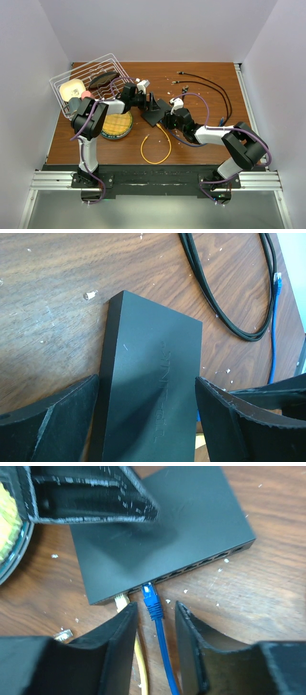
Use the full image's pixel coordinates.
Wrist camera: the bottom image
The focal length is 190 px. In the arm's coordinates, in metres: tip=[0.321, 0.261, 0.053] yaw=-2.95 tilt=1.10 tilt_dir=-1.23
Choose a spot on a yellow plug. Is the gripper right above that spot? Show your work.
Yellow plug: pixel (121, 600)
Going straight down, the gripper lands at: (162, 608)
Error right in the image ≈ -0.039 m
Error up in the image ≈ 0.008 m
Image right, in the arm's axes = (cos(yaw), sin(yaw)) = (cos(-2.95), sin(-2.95)) = (-0.982, -0.190)
Image up, in the arm's axes = (-sin(yaw), cos(yaw)) = (0.190, -0.982)
Move = error right * image right + error up * image up = -0.039 * (-0.982, -0.190) + 0.008 * (0.190, -0.982) = (0.040, 0.000) m
Target = tip + move = (0.321, 0.261) + (0.040, 0.000) = (0.361, 0.261) m
Length of the move = sqrt(0.040^2 + 0.000^2) = 0.040 m
Lined up (within 0.02 m)? 0.040 >= 0.02, so no
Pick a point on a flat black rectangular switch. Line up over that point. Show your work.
Flat black rectangular switch: pixel (201, 518)
Going straight down, the gripper lands at: (162, 608)
Error right in the image ≈ 0.038 m
Error up in the image ≈ 0.076 m
Image right, in the arm's axes = (cos(yaw), sin(yaw)) = (cos(-2.95), sin(-2.95)) = (-0.982, -0.190)
Image up, in the arm's axes = (-sin(yaw), cos(yaw)) = (0.190, -0.982)
Move = error right * image right + error up * image up = 0.038 * (-0.982, -0.190) + 0.076 * (0.190, -0.982) = (-0.023, -0.082) m
Target = tip + move = (0.321, 0.261) + (-0.023, -0.082) = (0.298, 0.179) m
Length of the move = sqrt((-0.023)^2 + (-0.082)^2) = 0.085 m
Lined up before the move (within 0.02 m)? 0.085 >= 0.02, so no
